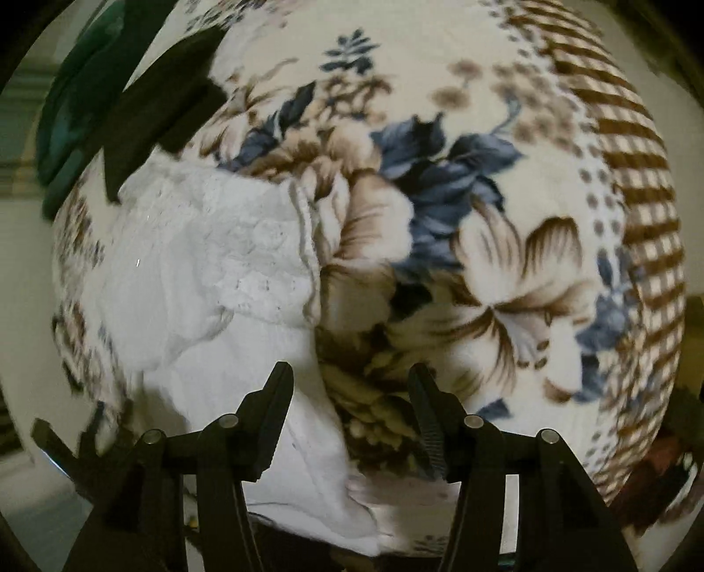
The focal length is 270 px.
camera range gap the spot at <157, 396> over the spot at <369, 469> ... 3.8 cm
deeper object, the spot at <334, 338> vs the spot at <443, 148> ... The spot at <334, 338>
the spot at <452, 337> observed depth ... 20.7 cm
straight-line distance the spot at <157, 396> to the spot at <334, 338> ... 27.0 cm
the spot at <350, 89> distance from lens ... 21.1 cm
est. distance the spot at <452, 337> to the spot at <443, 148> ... 15.7 cm
